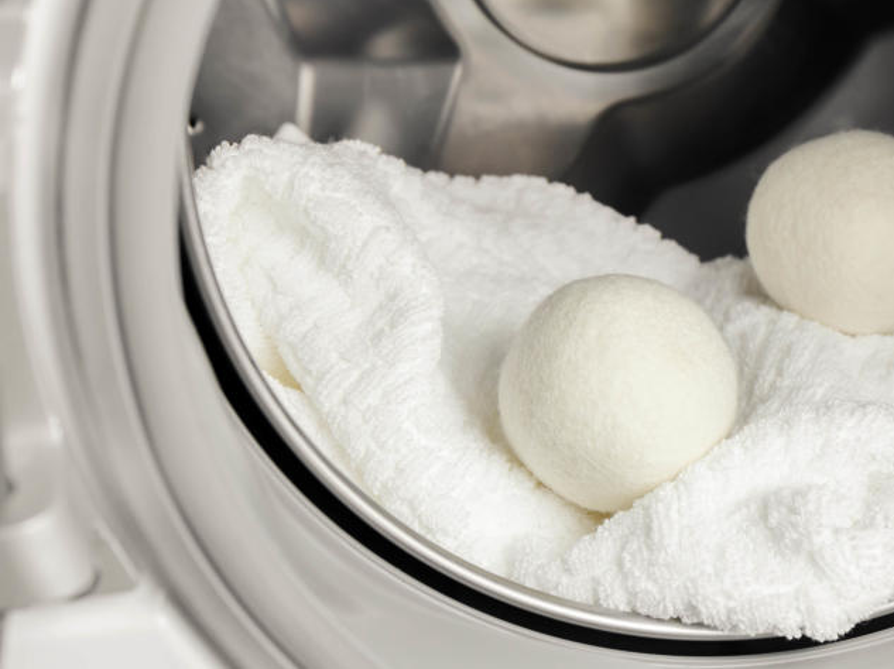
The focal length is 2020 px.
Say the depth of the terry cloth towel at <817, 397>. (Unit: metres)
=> 0.635 metres
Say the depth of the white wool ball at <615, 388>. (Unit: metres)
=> 0.582 metres
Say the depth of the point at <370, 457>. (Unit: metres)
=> 0.592 metres
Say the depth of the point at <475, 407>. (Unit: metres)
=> 0.631 metres
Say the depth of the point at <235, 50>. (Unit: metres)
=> 0.697 metres
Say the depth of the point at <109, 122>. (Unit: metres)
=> 0.451 metres
